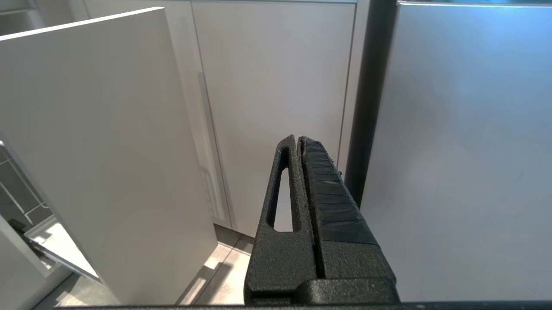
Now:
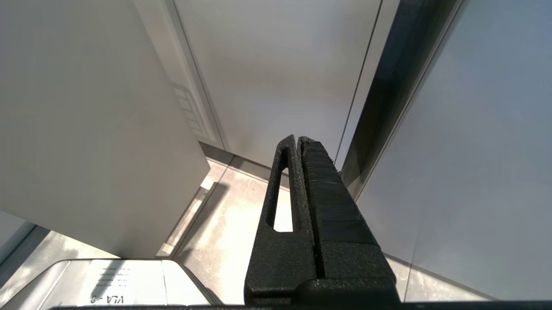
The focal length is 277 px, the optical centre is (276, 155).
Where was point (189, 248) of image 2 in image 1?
out of view
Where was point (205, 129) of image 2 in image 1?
[216, 208]
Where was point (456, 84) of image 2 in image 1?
[392, 142]
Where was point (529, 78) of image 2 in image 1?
[429, 134]
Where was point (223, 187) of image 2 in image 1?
[227, 267]
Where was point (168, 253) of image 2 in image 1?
out of view
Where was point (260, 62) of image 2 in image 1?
[266, 145]
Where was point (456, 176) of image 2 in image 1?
[417, 220]
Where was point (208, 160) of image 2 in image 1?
[215, 242]
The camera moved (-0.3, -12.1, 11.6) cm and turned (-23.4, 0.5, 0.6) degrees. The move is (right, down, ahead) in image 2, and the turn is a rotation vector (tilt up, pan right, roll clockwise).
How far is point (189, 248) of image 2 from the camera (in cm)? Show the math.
In image 1: out of view, so can't triangulate
Estimated depth ~ 79.7 cm
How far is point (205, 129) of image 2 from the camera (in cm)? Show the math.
In image 1: (216, 208)
Lens distortion: small
Corrected for the turn = (216, 208) rotated by (23.4, -0.5, -0.6) degrees = (213, 94)
Disparity in y = 94 - 129 = -35 px
Pixels from centre = 94 - 155 = -61 px
Depth = (focal length * move down - pixels from centre * move ahead) / disparity = (277 * (-12.1) - (-61) * 11.6) / (-35) = (-3351.7 - (-707.6)) / (-35) = -2644.1 / (-35) = 75.5 cm
